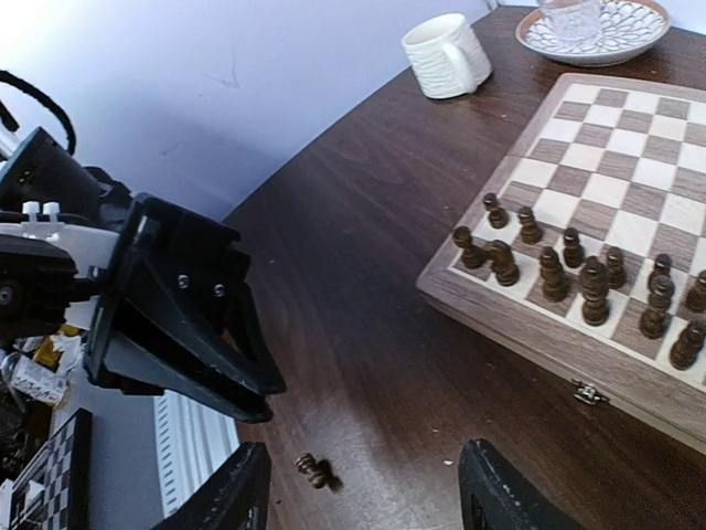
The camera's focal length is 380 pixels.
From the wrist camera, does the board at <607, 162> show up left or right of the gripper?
Right

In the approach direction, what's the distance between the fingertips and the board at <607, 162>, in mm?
Roughly 184 millimetres

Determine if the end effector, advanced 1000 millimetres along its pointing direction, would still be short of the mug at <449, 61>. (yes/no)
No

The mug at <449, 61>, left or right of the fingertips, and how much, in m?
0.107 metres right

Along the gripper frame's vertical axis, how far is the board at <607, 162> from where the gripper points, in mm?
62 millimetres up

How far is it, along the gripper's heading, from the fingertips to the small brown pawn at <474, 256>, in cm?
Roughly 16.6 centimetres

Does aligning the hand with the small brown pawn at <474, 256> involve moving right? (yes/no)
Yes

